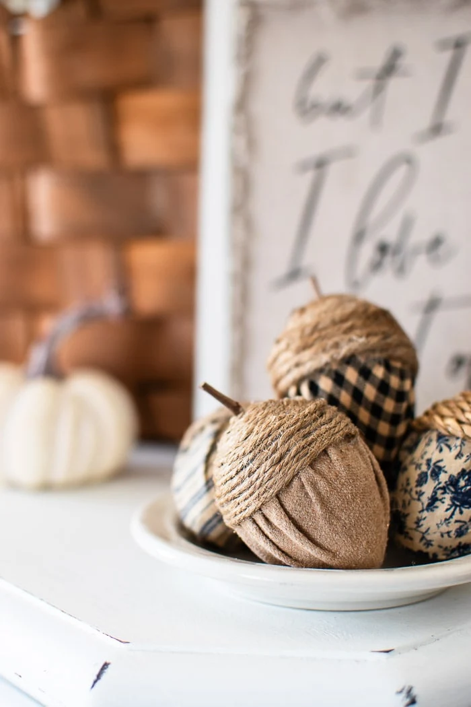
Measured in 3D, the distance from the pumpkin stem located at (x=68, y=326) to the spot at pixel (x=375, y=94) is 18.8 centimeters.
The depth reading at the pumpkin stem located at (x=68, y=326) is 55.9 centimeters.
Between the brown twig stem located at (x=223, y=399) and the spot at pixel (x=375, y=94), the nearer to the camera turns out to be the brown twig stem located at (x=223, y=399).
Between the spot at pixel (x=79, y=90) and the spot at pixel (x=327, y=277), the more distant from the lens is the spot at pixel (x=79, y=90).
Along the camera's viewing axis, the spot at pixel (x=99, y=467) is 51.4 centimeters out.
